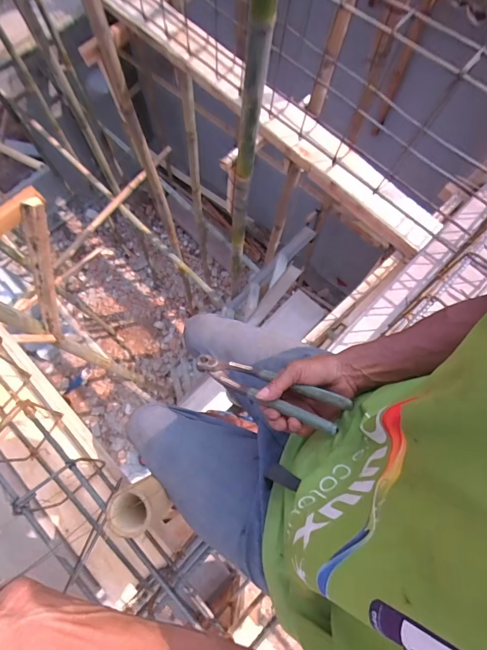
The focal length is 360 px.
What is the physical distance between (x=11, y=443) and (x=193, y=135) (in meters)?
2.169

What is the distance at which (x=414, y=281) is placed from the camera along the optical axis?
1206mm

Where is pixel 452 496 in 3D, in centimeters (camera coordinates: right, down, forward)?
(12.0, 9.8, 20.7)

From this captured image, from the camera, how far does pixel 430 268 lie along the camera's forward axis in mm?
1217

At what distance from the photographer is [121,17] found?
158.6cm

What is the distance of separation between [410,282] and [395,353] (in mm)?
868

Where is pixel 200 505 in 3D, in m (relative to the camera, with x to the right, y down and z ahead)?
(-0.059, 0.249, 0.500)

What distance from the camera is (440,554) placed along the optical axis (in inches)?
7.50

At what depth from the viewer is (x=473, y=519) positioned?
18.1 centimetres

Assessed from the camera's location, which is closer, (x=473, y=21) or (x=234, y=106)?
(x=234, y=106)

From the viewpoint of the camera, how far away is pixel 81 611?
297 millimetres

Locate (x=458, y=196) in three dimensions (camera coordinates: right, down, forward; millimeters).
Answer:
(782, -468, 1319)

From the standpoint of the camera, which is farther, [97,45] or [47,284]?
[97,45]

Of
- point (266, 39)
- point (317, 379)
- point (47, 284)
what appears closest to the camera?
point (317, 379)

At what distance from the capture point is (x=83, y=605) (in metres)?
0.301

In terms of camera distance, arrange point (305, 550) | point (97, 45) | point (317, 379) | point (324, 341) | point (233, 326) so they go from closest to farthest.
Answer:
point (305, 550) < point (317, 379) < point (233, 326) < point (324, 341) < point (97, 45)

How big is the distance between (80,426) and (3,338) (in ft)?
0.973

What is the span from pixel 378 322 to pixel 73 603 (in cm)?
107.6

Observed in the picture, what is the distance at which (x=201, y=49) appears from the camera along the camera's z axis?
1.514 m

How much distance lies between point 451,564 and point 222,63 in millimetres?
1762

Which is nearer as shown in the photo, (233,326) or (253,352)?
(253,352)

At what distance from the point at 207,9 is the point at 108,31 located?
1.665 ft

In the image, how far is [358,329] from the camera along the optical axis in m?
1.170
